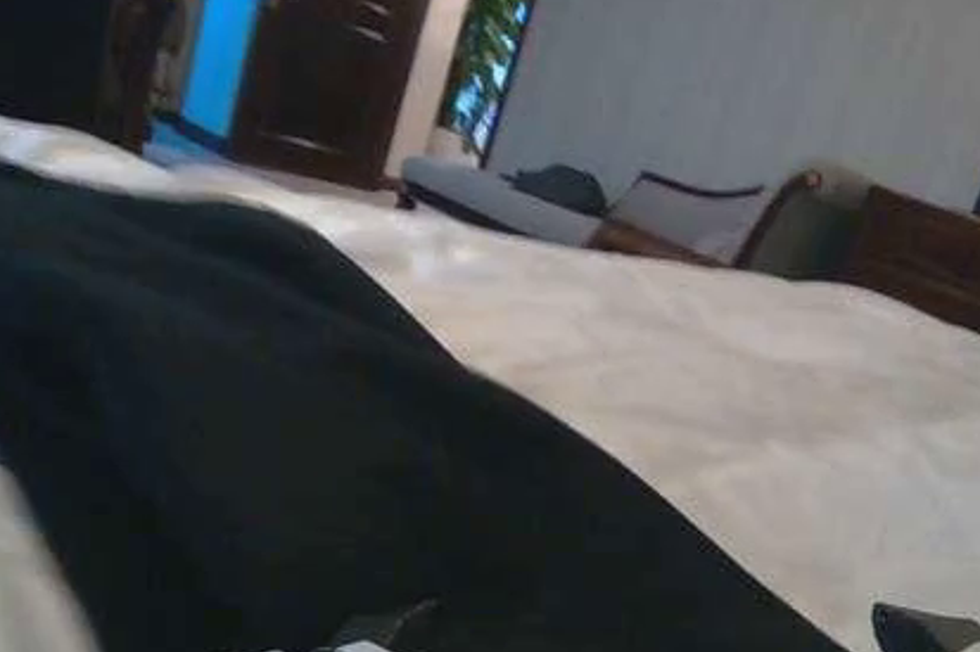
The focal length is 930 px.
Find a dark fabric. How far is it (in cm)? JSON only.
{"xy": [561, 186], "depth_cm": 398.6}
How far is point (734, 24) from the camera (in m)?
3.88
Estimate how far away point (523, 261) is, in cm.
72.3
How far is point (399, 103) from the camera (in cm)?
508.6
